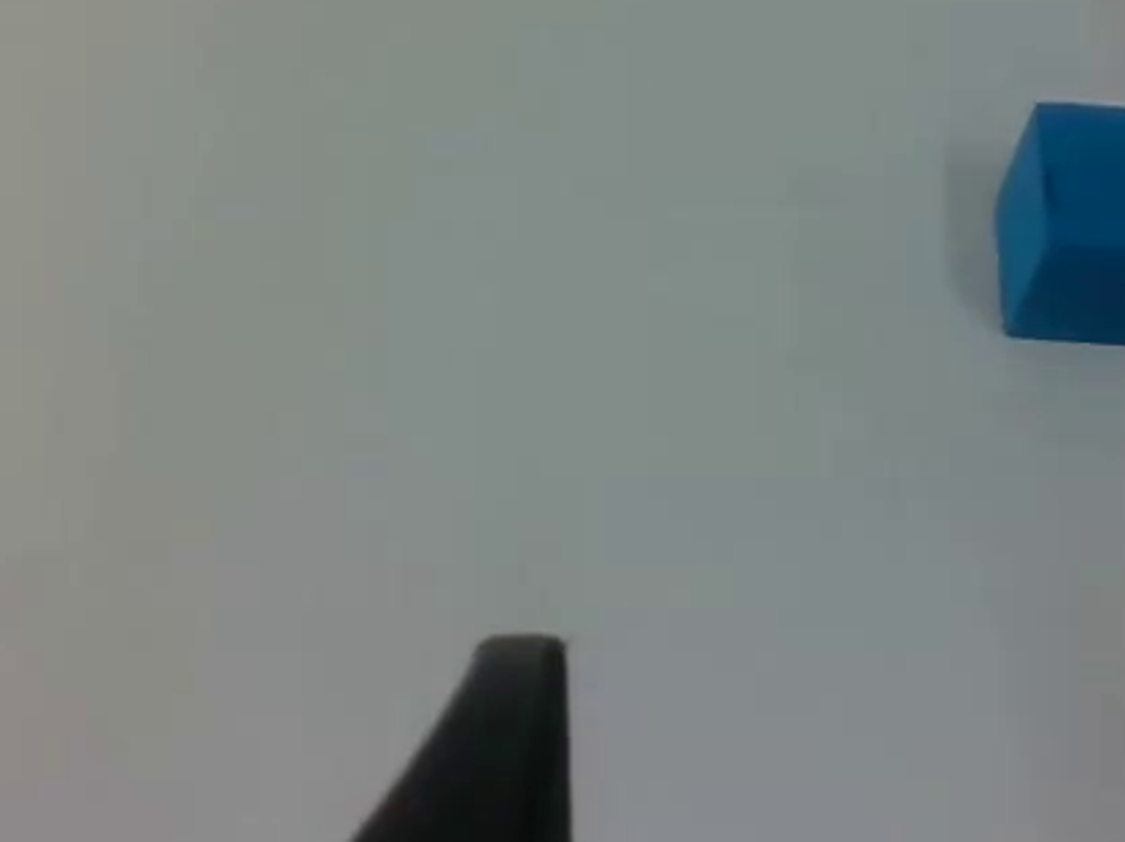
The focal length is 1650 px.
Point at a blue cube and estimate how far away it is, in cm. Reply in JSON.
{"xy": [1110, 233], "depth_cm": 44.9}
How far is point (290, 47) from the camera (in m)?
0.54
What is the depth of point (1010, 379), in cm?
48.0
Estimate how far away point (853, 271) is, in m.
0.50
